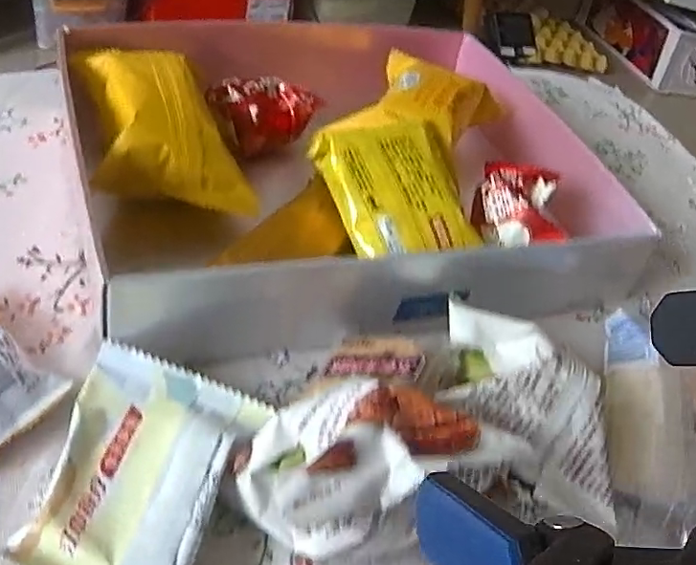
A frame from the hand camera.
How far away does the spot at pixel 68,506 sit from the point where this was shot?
19.6 centimeters or so.
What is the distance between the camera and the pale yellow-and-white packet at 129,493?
About 20.3 centimeters from the camera.
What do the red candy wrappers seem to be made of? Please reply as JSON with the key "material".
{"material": "shiny plastic film"}
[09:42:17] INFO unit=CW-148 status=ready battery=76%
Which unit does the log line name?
CW-148
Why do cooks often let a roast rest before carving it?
Resting lets the juices settle back through the meat, so less runs out when it is cut.
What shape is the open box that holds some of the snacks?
A shallow rectangular tray shape
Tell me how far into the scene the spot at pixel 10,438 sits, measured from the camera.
21.8 centimeters, roughly.
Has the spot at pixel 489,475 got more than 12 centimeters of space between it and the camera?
yes
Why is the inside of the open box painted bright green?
The inside of the open box is actually pink, not green.
